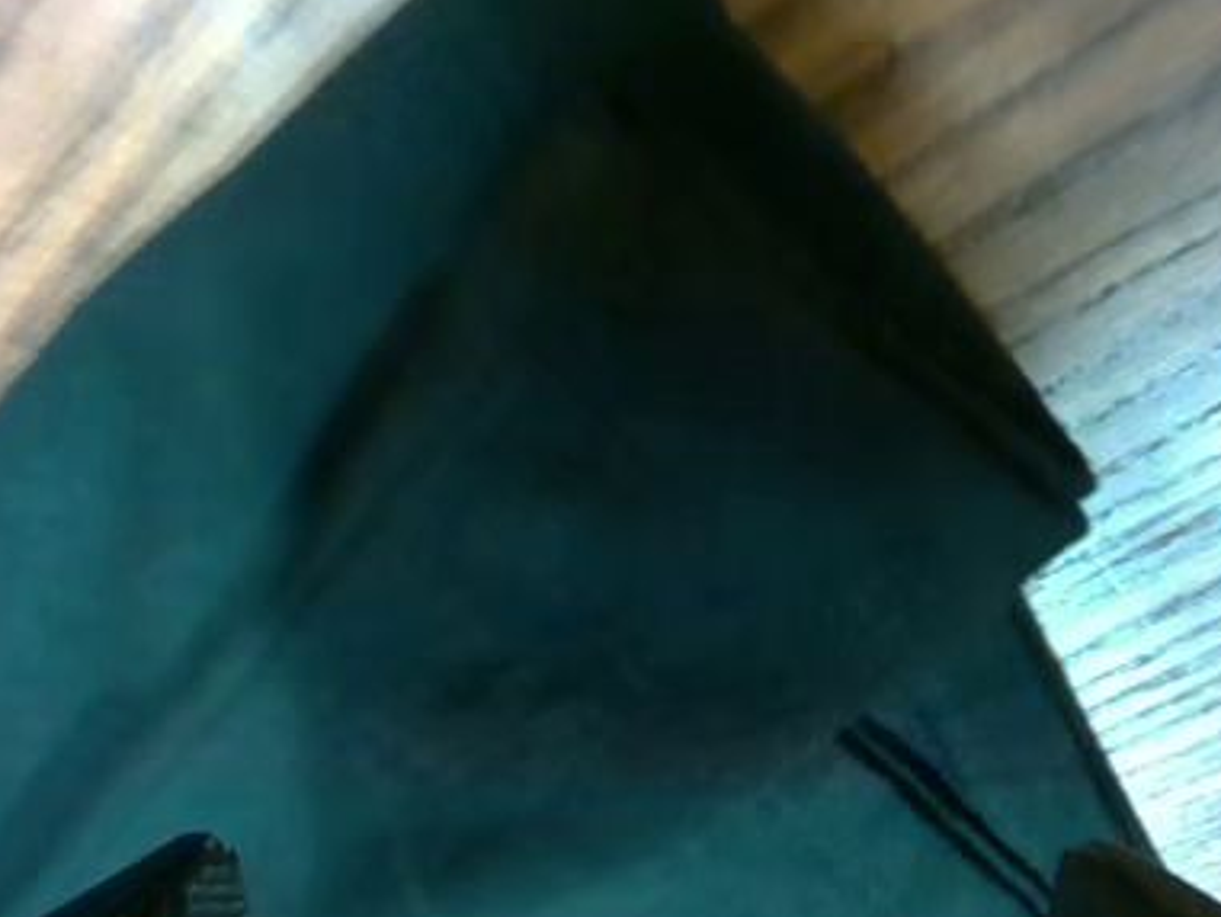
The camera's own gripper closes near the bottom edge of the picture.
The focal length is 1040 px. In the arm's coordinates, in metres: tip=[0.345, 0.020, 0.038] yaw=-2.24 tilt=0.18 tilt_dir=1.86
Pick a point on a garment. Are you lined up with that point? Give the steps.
Garment: at (530, 479)
Going straight down, the gripper lands at: (681, 611)
Error right in the picture ≈ -0.018 m
Error up in the picture ≈ 0.016 m
Picture right, in the arm's axes = (cos(yaw), sin(yaw)) = (cos(-2.24), sin(-2.24)) = (-0.620, -0.784)
Picture up, in the arm's axes = (-sin(yaw), cos(yaw)) = (0.784, -0.620)
Move = error right × picture right + error up × picture up = -0.018 × (-0.620, -0.784) + 0.016 × (0.784, -0.620) = (0.024, 0.004) m
New position = tip + move = (0.345, 0.020) + (0.024, 0.004) = (0.369, 0.024) m
Distance to move = √(0.024² + 0.004²) = 0.024 m
Lined up (within 0.02 m)? 0.024 ≥ 0.02, so no
